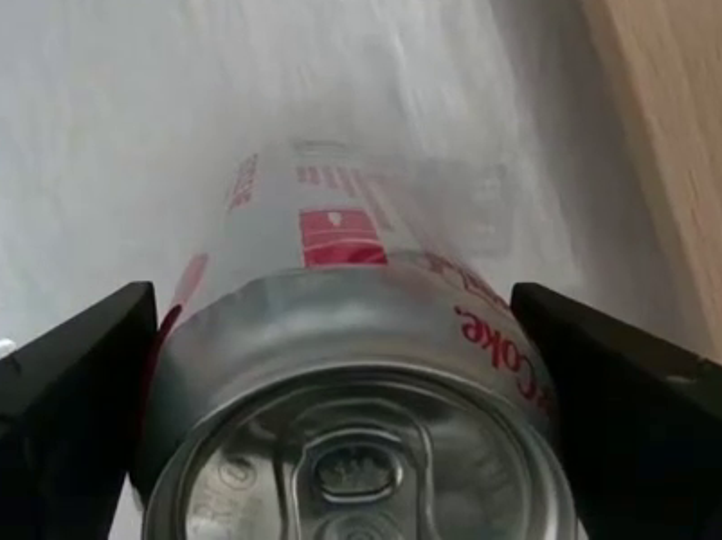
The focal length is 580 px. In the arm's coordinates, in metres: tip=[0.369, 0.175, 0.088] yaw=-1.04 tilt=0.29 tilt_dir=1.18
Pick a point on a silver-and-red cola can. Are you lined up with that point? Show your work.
Silver-and-red cola can: at (348, 423)
Going straight down, the gripper lands at: (341, 316)
Offset right in the image ~ 0.005 m
Offset up in the image ~ -0.002 m
Image right, in the arm's axes = (cos(yaw), sin(yaw)) = (cos(-1.04), sin(-1.04)) = (0.506, -0.862)
Image up, in the arm's axes = (-sin(yaw), cos(yaw)) = (0.862, 0.506)
Move = offset right * image right + offset up * image up = 0.005 * (0.506, -0.862) + (-0.002) * (0.862, 0.506) = (0.001, -0.005) m
Goal = tip + move = (0.369, 0.175) + (0.001, -0.005) = (0.370, 0.170) m
Distance to move = sqrt(0.001**2 + (-0.005)**2) = 0.005 m
Lined up (within 0.02 m)? 0.005 < 0.02, so yes
